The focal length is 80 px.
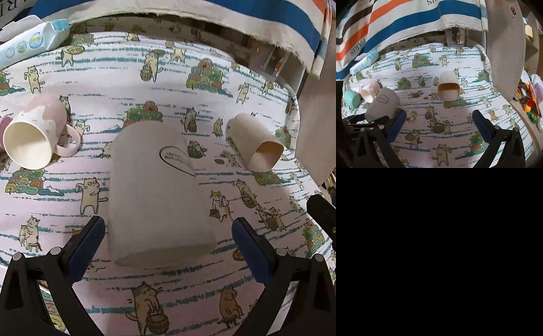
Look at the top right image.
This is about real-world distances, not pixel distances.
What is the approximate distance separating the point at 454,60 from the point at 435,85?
0.450ft

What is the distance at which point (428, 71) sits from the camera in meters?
0.34

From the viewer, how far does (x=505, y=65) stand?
0.693 feet

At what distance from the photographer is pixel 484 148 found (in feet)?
0.37

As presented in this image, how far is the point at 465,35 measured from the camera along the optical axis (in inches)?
11.70

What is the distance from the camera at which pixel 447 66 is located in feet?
1.10

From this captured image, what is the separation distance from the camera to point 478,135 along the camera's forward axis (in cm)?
14.4

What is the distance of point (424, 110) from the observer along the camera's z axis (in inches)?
9.08

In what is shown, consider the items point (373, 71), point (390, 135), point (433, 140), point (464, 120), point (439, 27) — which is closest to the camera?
point (390, 135)

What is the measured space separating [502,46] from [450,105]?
29.4cm

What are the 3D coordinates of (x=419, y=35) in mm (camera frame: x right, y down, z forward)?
(-115, -298, 378)

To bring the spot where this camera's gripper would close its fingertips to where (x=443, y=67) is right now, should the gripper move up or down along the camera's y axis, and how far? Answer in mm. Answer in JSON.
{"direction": "up", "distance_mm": 121}

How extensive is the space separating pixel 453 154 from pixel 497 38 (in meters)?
0.40

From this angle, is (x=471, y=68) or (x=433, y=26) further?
(x=471, y=68)

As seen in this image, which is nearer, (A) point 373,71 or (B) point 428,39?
(A) point 373,71

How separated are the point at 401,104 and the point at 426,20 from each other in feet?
1.17

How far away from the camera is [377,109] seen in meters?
0.15

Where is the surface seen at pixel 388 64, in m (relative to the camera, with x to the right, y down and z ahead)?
(-0.226, -0.100, 0.289)

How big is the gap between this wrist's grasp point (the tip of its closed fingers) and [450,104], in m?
0.12

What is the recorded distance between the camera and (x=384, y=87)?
0.35 m

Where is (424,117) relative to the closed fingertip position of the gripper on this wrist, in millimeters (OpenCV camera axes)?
(-42, 47, 77)

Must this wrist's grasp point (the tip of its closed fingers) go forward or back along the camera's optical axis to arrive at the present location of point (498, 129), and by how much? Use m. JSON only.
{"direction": "back", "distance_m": 0.074}

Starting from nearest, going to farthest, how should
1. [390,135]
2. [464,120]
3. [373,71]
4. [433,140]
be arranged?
1. [390,135]
2. [433,140]
3. [464,120]
4. [373,71]

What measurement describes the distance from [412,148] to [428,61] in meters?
0.30

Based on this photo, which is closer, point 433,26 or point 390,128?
point 390,128

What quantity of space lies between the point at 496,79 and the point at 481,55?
0.443 feet

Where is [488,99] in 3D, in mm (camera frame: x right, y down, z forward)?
(173, 42, 242)
